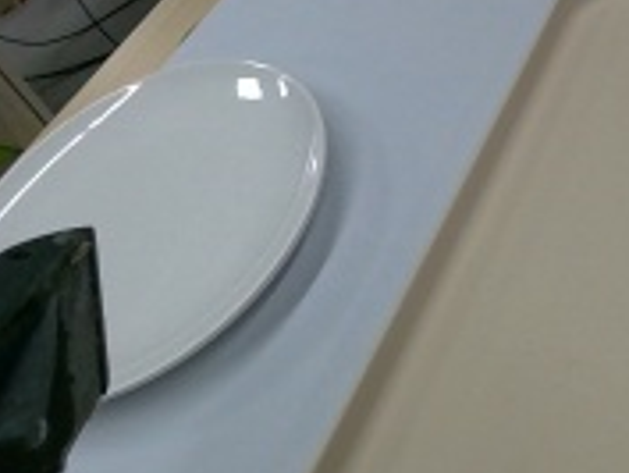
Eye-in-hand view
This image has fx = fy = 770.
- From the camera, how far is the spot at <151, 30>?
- 55.3cm
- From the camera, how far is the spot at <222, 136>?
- 38.2cm
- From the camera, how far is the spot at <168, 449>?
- 27.4cm
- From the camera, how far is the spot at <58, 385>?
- 8.4cm
